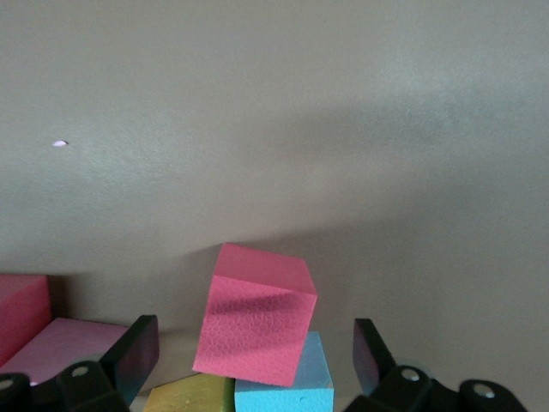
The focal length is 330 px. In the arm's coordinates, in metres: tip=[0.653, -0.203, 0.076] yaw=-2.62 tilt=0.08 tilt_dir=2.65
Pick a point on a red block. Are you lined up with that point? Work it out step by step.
Red block: pixel (257, 325)
Going straight down, the gripper lands at: (256, 314)
Offset right in the picture ≈ 0.000 m
Offset up in the picture ≈ -0.006 m
Picture right, in the arm's axes = (cos(yaw), sin(yaw)) = (cos(-2.62), sin(-2.62)) = (-0.867, -0.498)
Picture up, in the arm's axes = (-sin(yaw), cos(yaw)) = (0.498, -0.867)
Move = offset right · picture right + offset up · picture up = 0.000 · (-0.867, -0.498) + (-0.006) · (0.498, -0.867) = (-0.003, 0.005) m
Goal = tip + move = (0.653, -0.203) + (-0.003, 0.005) = (0.650, -0.198) m
Distance to move = √((-0.003)² + 0.005²) = 0.006 m
Lined up (within 0.02 m)? 0.006 < 0.02, so yes
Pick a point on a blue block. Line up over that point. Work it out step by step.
Blue block: pixel (288, 400)
Going straight down, the gripper lands at: (256, 314)
Offset right in the picture ≈ 0.016 m
Offset up in the picture ≈ -0.056 m
Picture right, in the arm's axes = (cos(yaw), sin(yaw)) = (cos(-2.62), sin(-2.62)) = (-0.867, -0.498)
Picture up, in the arm's axes = (-sin(yaw), cos(yaw)) = (0.498, -0.867)
Move = offset right · picture right + offset up · picture up = 0.016 · (-0.867, -0.498) + (-0.056) · (0.498, -0.867) = (-0.042, 0.041) m
Goal = tip + move = (0.653, -0.203) + (-0.042, 0.041) = (0.611, -0.162) m
Distance to move = √((-0.042)² + 0.041²) = 0.059 m
Lined up to begin with (within 0.02 m)? 0.059 ≥ 0.02, so no
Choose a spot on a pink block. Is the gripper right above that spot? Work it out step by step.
Pink block: pixel (61, 343)
Going straight down, the gripper lands at: (256, 314)
Offset right in the picture ≈ -0.132 m
Offset up in the picture ≈ -0.033 m
Picture right, in the arm's axes = (cos(yaw), sin(yaw)) = (cos(-2.62), sin(-2.62)) = (-0.867, -0.498)
Picture up, in the arm's axes = (-sin(yaw), cos(yaw)) = (0.498, -0.867)
Move = offset right · picture right + offset up · picture up = -0.132 · (-0.867, -0.498) + (-0.033) · (0.498, -0.867) = (0.098, 0.094) m
Goal = tip + move = (0.653, -0.203) + (0.098, 0.094) = (0.751, -0.109) m
Distance to move = √(0.098² + 0.094²) = 0.136 m
Lined up (within 0.02 m)? 0.136 ≥ 0.02, so no
